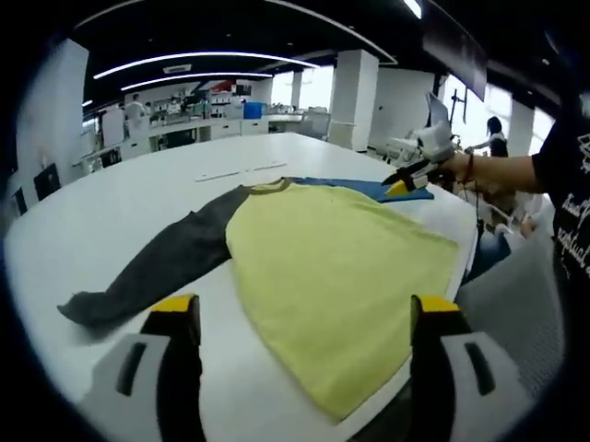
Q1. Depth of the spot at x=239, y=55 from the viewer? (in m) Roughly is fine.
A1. approximately 4.02 meters

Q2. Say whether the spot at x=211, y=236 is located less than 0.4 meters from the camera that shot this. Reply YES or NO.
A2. YES

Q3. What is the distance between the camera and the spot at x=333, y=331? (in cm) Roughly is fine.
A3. approximately 18 centimeters

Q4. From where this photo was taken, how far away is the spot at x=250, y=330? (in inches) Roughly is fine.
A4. approximately 7 inches

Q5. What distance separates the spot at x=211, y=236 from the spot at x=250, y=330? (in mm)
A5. approximately 163 millimeters

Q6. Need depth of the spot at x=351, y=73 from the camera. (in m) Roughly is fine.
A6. approximately 3.50 meters

